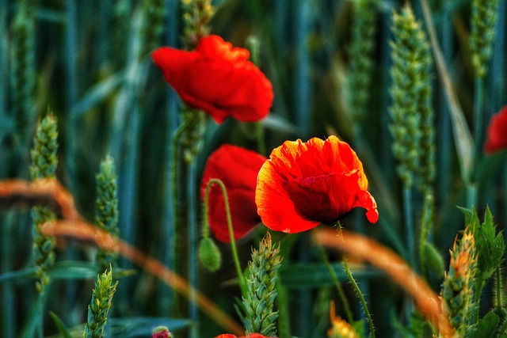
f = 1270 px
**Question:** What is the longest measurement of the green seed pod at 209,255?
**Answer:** ~0.7 inches

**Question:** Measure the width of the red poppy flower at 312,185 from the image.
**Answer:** ~2.0 inches

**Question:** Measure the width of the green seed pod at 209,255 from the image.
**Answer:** ~0.4 inches

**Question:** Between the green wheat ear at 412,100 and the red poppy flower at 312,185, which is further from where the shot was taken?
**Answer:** the green wheat ear

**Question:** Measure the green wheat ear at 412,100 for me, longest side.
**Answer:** ~4.3 inches

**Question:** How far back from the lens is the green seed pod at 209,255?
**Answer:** ~26.1 inches

